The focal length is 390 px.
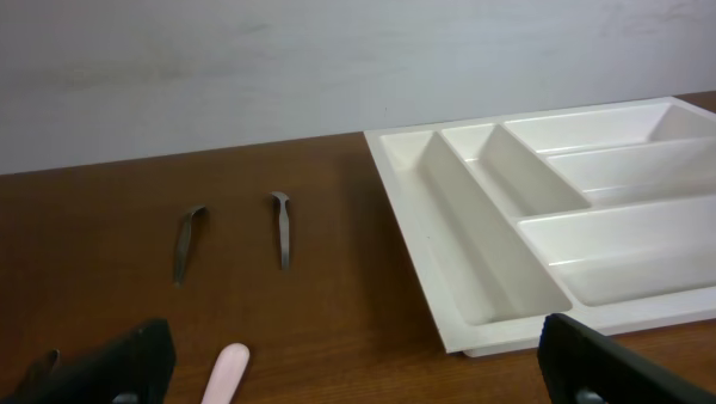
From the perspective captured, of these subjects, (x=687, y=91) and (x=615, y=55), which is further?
(x=687, y=91)

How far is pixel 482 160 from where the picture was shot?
1.670ft

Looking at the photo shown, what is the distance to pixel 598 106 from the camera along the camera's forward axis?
0.524m

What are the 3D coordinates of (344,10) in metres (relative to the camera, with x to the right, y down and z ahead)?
(-0.019, -0.266, 0.534)

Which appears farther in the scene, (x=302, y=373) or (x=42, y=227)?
(x=42, y=227)

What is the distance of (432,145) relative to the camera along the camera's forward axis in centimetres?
49.2

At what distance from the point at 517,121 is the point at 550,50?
0.195m

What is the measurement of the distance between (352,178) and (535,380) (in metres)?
0.310

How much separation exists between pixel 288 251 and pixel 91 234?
0.770 ft

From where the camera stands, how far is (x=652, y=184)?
44.3cm

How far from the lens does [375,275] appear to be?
1.146ft

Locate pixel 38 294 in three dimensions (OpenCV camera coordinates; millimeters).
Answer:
(-296, 86, 356)

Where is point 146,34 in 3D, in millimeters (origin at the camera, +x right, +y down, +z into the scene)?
(-283, -224, 513)

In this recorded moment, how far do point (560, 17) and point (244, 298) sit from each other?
0.599m

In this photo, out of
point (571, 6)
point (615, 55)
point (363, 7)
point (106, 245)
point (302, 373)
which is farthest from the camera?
point (615, 55)

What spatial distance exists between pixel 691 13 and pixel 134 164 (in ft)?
2.960

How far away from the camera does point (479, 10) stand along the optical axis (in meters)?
0.560

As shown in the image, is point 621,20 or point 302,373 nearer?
point 302,373

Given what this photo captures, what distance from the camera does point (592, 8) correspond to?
1.911 ft

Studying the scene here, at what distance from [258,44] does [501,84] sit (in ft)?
1.250

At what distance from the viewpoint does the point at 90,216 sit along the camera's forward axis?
1.516 feet

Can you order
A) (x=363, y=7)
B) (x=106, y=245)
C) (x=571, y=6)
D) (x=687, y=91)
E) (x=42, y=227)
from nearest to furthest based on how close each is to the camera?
(x=106, y=245)
(x=42, y=227)
(x=363, y=7)
(x=571, y=6)
(x=687, y=91)

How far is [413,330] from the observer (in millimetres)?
297
